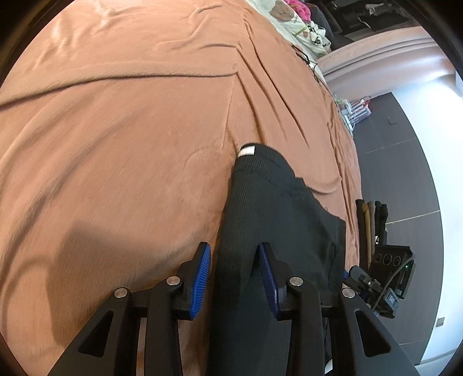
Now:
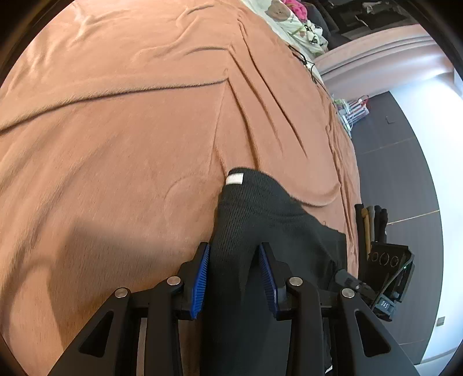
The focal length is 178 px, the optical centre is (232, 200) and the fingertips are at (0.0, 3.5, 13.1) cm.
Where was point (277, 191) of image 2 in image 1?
[284, 166]
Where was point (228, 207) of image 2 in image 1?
[241, 173]
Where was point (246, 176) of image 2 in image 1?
[257, 149]
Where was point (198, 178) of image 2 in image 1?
[214, 151]
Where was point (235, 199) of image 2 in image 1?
[248, 166]
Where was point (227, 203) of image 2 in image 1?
[240, 169]
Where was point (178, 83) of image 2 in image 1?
[195, 72]
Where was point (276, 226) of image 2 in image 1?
[284, 196]
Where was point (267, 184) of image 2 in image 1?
[275, 158]
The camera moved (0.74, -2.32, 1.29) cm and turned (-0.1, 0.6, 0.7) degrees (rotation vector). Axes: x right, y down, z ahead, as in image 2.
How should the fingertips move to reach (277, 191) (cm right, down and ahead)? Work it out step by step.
In image 1: (284, 166)
Lens distortion: small
Corrected for the turn = (284, 166) rotated by (0.1, -0.6, -0.7) degrees = (282, 165)
Disparity in y = 165 − 191 = -26 px
Pixels from centre = 165 − 200 = -35 px
Depth = (focal length × move down − pixels from centre × move ahead) ÷ disparity = (178 × (-2.32) − (-35) × 1.29) ÷ (-26) = (-412.96 − (-45.15)) ÷ (-26) = -367.81 ÷ (-26) = 14.1 cm
Right of the camera = (x − centre x) × depth ÷ focal length = (277 − 232) × 14.1 ÷ 178 = 3.6 cm
Down from the camera = (y − centre y) × depth ÷ focal length = (191 − 200) × 14.1 ÷ 178 = -0.7 cm
From the fingertips = (right, down, depth) − fingertips = (3.6, -0.7, 14.1) − (0.0, 3.5, 13.1) = (3.6, -4.2, 1.0) cm
Would the fingertips close on that exact spot? no
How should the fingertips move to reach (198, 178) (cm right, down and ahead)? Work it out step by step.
In image 1: (214, 151)
Lens distortion: small
Corrected for the turn = (214, 151) rotated by (0.1, -0.6, -0.7) degrees = (212, 151)
Disparity in y = 151 − 178 = -27 px
Pixels from centre = 151 − 200 = -49 px
Depth = (focal length × move down − pixels from centre × move ahead) ÷ disparity = (178 × (-2.32) − (-49) × 1.29) ÷ (-27) = (-412.96 − (-63.21)) ÷ (-27) = -349.75 ÷ (-27) = 13.0 cm
Right of the camera = (x − centre x) × depth ÷ focal length = (198 − 232) × 13.0 ÷ 178 = -2.5 cm
Down from the camera = (y − centre y) × depth ÷ focal length = (178 − 200) × 13.0 ÷ 178 = -1.6 cm
From the fingertips = (right, down, depth) − fingertips = (-2.5, -1.6, 13.0) − (0.0, 3.5, 13.1) = (-2.5, -5.1, -0.1) cm
Would the fingertips close on that exact spot? no
